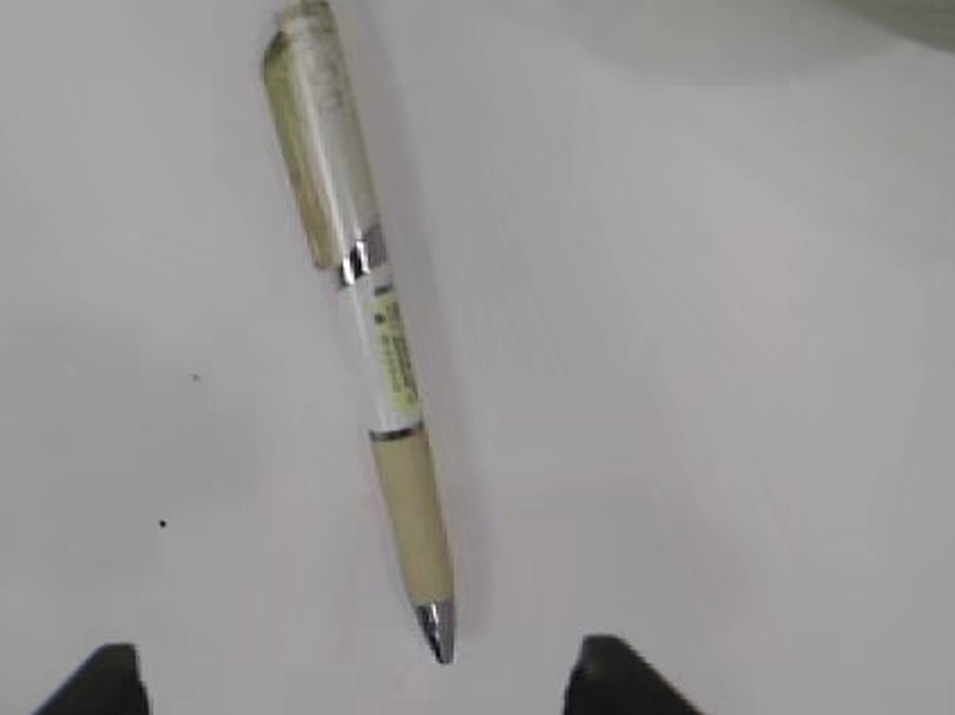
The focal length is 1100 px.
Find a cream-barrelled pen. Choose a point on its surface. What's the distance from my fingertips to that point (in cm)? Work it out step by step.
Where the fingertips would meet: at (351, 673), depth ≈ 12.1 cm
Cream-barrelled pen: at (303, 66), depth ≈ 20.9 cm
Forward = object depth - fingertip depth = 20.9 - 12.1 = 8.8 cm
Right of the fingertips ≈ -1.0 cm
Down from the fingertips ≈ -9.6 cm
Distance = √(forward² + right² + down²) = √(8.8² + (-1.0)² + (-9.6)²) = 13.1 cm
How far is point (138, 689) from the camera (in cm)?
11.0
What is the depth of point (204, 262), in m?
0.227
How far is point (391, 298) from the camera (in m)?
0.222
